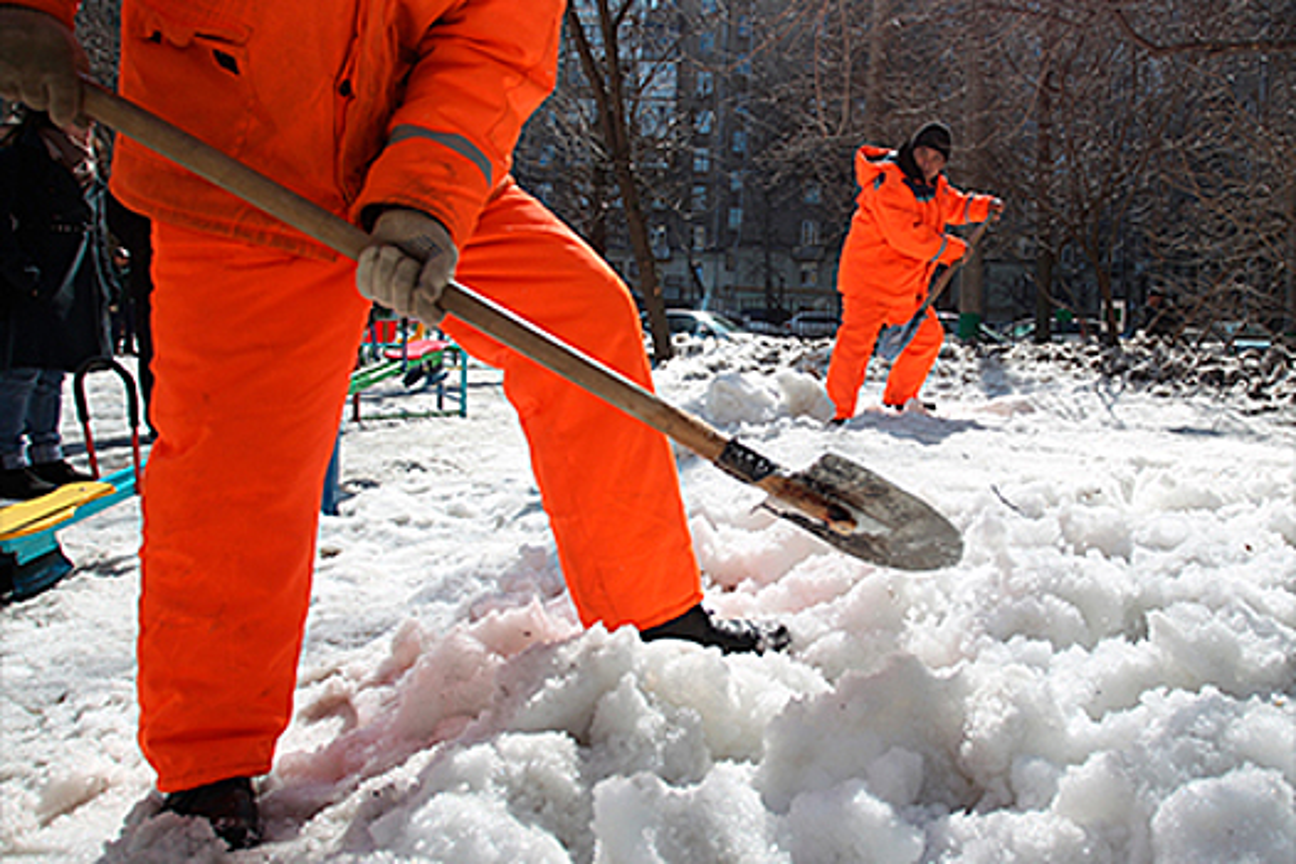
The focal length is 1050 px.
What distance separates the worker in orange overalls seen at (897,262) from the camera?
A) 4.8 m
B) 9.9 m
A) 4.8 m
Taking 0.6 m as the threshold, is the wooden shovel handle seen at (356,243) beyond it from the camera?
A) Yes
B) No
A) Yes
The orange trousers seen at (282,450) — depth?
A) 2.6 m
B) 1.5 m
B) 1.5 m
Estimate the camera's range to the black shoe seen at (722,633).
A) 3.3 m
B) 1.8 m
B) 1.8 m
